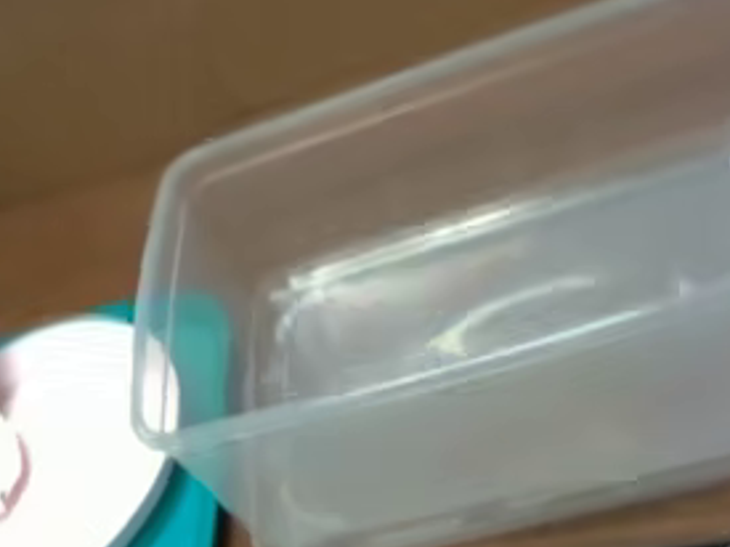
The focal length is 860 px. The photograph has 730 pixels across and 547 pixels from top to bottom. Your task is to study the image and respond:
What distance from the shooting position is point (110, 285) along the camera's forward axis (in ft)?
1.847

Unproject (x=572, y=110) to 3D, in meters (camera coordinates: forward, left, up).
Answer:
(0.435, -0.101, 0.080)

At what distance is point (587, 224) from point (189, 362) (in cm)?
21.7

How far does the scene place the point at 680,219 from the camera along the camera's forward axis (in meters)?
0.433

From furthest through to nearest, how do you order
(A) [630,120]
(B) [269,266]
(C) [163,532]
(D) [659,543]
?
(B) [269,266] > (A) [630,120] > (C) [163,532] > (D) [659,543]

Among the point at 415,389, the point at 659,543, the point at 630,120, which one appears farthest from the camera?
the point at 630,120

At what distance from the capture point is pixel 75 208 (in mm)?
652

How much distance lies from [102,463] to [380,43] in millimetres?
348

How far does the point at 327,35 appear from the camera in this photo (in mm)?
608

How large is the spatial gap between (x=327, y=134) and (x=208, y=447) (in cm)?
18.8

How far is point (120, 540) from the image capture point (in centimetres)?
38.3

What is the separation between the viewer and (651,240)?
43.0 cm

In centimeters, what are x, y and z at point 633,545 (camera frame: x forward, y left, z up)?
(32.8, -9.9, -10.1)

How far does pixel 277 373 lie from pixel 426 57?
0.950 feet

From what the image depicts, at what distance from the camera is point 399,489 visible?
0.336 m

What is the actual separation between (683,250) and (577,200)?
2.62 inches

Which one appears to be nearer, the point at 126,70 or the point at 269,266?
the point at 269,266

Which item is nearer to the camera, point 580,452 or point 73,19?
point 580,452

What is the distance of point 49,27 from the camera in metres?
0.588

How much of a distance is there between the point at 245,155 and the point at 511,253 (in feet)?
0.477

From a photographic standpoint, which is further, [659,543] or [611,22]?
[611,22]

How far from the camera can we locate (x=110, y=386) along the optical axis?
18.62 inches

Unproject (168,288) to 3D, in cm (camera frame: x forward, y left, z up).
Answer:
(37.2, 8.7, -0.6)
